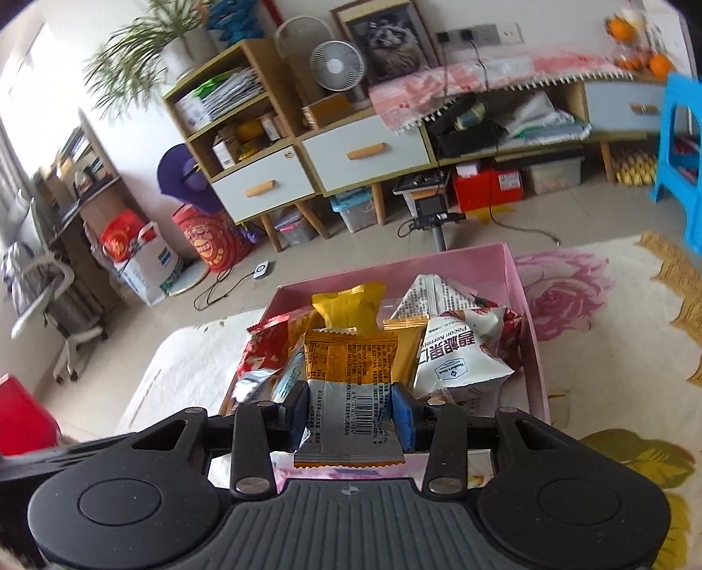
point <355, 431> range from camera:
12.1 centimeters
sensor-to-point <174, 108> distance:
95.1 centimeters
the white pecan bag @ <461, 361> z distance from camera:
18.5 centimeters
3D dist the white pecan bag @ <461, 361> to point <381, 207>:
100.1 centimeters
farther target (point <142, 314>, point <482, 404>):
Point <142, 314>
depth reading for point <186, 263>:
171.2 centimeters
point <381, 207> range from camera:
113.3 centimeters
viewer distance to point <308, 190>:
109.1 centimeters
